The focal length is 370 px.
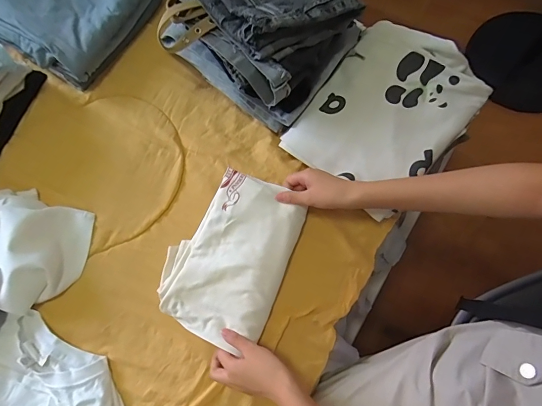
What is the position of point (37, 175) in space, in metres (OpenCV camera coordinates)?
(-0.403, -0.047, 0.636)

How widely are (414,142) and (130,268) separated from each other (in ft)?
1.569

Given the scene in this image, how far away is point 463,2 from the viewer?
1.177 metres

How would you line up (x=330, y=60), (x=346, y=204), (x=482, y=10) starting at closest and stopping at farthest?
(x=346, y=204) < (x=330, y=60) < (x=482, y=10)

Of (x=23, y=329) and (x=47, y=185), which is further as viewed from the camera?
(x=47, y=185)

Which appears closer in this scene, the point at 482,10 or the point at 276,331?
the point at 276,331

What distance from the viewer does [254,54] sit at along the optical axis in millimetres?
514

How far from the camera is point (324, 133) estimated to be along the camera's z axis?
0.563 metres

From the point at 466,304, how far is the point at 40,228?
66.7cm

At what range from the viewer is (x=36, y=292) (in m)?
0.565

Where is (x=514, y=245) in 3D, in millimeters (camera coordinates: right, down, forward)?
(612, 108, 929)

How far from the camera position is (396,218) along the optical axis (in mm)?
593

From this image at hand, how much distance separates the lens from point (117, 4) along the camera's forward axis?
0.642 meters

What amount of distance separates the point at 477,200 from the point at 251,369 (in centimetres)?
35.2

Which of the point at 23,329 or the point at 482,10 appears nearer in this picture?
the point at 23,329

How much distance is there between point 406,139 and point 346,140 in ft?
0.284

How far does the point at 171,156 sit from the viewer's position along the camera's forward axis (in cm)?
63.1

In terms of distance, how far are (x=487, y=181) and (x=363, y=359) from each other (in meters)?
0.329

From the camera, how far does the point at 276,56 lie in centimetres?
51.9

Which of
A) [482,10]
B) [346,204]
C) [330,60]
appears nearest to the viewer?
[346,204]

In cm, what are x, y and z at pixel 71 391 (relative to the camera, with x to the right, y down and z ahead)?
(-28.0, 26.5, 51.7)

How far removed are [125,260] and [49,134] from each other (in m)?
0.275

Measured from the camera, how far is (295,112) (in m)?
0.597
